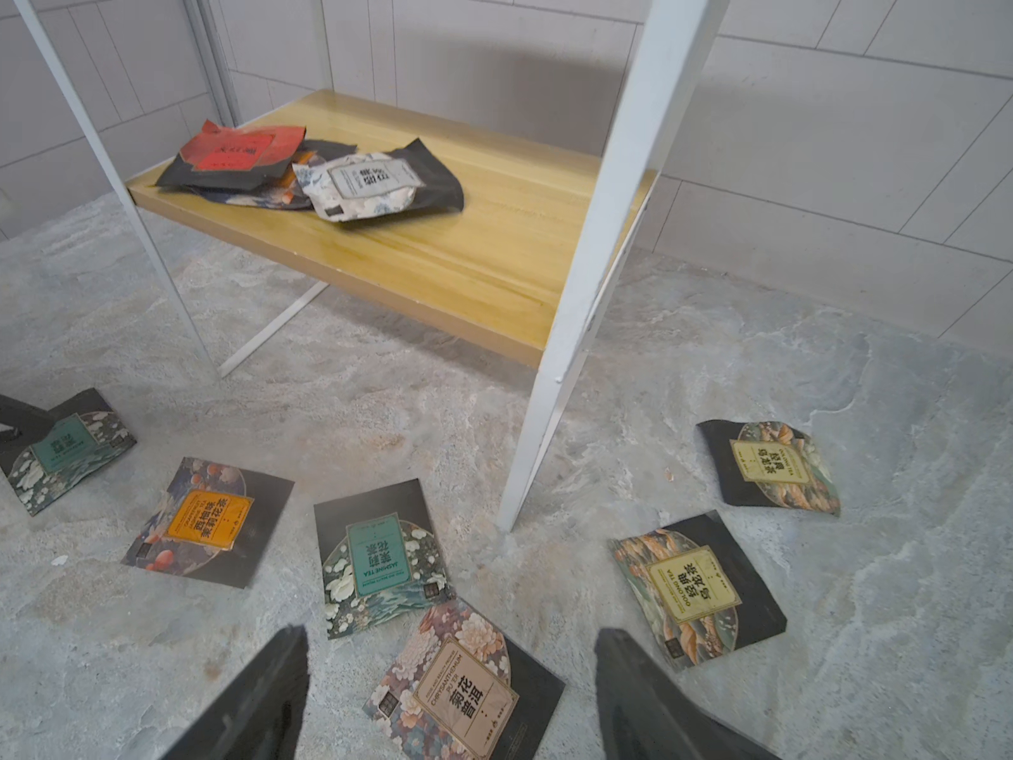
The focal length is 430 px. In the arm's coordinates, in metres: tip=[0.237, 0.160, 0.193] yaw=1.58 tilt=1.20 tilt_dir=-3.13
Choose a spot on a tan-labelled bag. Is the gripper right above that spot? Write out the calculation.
Tan-labelled bag: at (466, 685)
Spot straight below the gripper: (449, 747)
Error right in the image ≈ 0.010 m
Error up in the image ≈ 0.027 m
Image right, in the arm's axes = (cos(yaw), sin(yaw)) = (cos(1.58), sin(1.58)) = (-0.009, 1.000)
Image up, in the arm's axes = (-sin(yaw), cos(yaw)) = (-1.000, -0.009)
Move = error right × image right + error up × image up = 0.010 × (-0.009, 1.000) + 0.027 × (-1.000, -0.009) = (-0.027, 0.010) m
Target = tip + move = (0.237, 0.160) + (-0.027, 0.010) = (0.210, 0.170) m
Distance to move = √((-0.027)² + 0.010²) = 0.029 m
Lined up (within 0.02 m)? 0.029 ≥ 0.02, so no
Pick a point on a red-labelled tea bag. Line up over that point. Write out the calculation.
Red-labelled tea bag: at (241, 153)
Spot straight below the gripper: (449, 747)
Error right in the image ≈ -0.139 m
Error up in the image ≈ 0.273 m
Image right, in the arm's axes = (cos(yaw), sin(yaw)) = (cos(1.58), sin(1.58)) = (-0.009, 1.000)
Image up, in the arm's axes = (-sin(yaw), cos(yaw)) = (-1.000, -0.009)
Move = error right × image right + error up × image up = -0.139 × (-0.009, 1.000) + 0.273 × (-1.000, -0.009) = (-0.272, -0.141) m
Target = tip + move = (0.237, 0.160) + (-0.272, -0.141) = (-0.035, 0.019) m
Distance to move = √((-0.272)² + (-0.141)²) = 0.306 m
Already lined up (within 0.02 m)? 0.306 ≥ 0.02, so no
